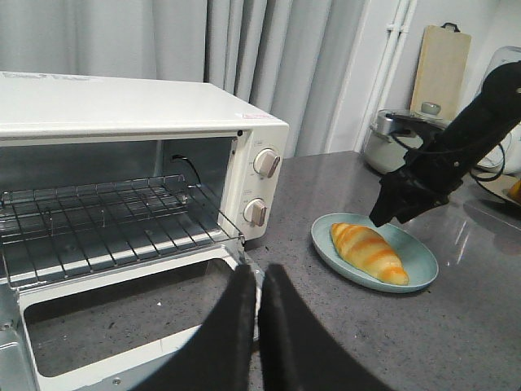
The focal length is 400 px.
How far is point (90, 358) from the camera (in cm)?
38.3
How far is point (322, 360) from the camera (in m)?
0.068
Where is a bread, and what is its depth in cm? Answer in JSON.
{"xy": [362, 248], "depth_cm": 60.9}
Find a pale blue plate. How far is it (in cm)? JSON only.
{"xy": [418, 261], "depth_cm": 66.2}
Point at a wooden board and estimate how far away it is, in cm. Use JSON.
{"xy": [445, 48], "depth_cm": 117.9}
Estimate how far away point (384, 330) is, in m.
0.504
